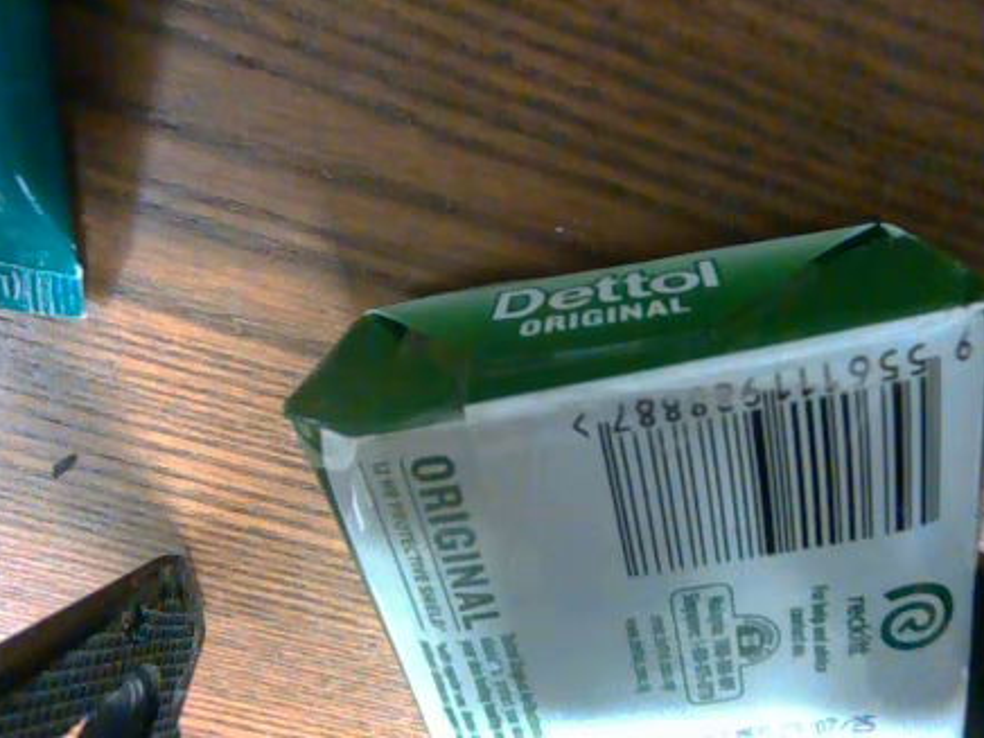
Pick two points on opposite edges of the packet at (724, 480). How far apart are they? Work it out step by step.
Actual size ~ 5.2 cm
Edge pixels: (324, 482), (978, 479)
Apparent size = sqrt((978 - 324)**2 + (482 - 479)**2) = 654 px
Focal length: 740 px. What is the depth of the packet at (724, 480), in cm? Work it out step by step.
Distance from the camera = focal length * actual size / apparent size = 740 * 5.2 / 654 = 5.9 cm
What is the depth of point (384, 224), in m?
0.077
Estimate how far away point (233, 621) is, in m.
0.101
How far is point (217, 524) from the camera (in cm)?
9.4
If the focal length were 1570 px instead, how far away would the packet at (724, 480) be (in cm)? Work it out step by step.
Distance from the camera = focal length * actual size / apparent size = 1570 * 5.2 / 654 = 12.5 cm
